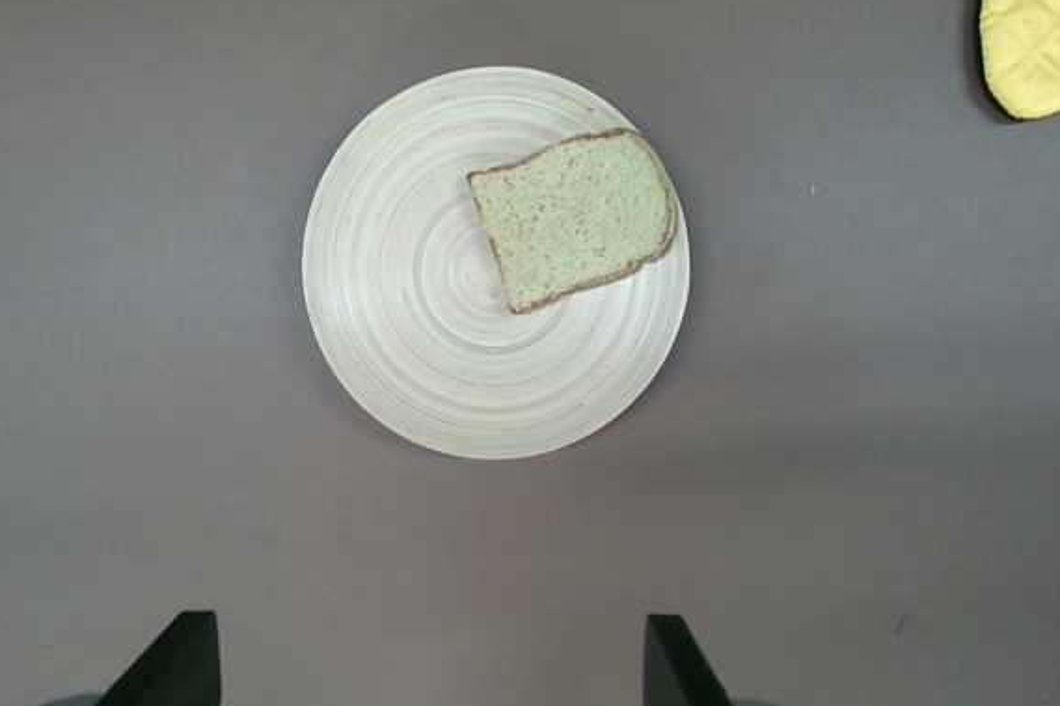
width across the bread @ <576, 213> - 14.2 cm
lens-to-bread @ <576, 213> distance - 55.3 cm
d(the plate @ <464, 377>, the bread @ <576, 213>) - 15.9 cm
